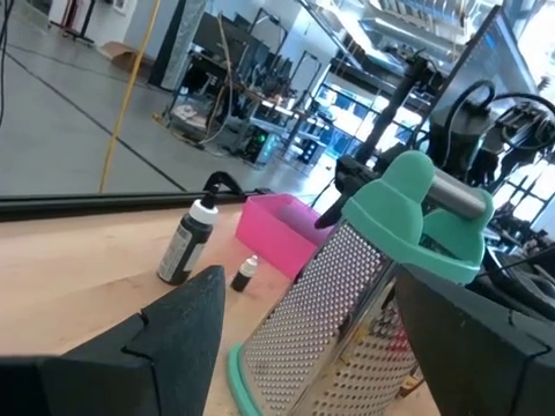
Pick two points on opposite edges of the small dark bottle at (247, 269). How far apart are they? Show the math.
True span ≈ 4.9 cm
Opposite edges: (235, 289), (256, 255)
Span in pixels = √((256 - 235)² + (289 - 255)²) = 40 px
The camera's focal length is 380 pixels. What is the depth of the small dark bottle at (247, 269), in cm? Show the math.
Distance = focal length · true span / span in pixels = 380 · 4.9 / 40 = 46.6 cm
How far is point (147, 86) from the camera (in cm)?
539.9
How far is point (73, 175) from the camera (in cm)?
232.2
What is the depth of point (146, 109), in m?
4.799
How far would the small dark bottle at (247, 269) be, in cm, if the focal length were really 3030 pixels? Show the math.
Distance = focal length · true span / span in pixels = 3030 · 4.9 / 40 = 371.2 cm
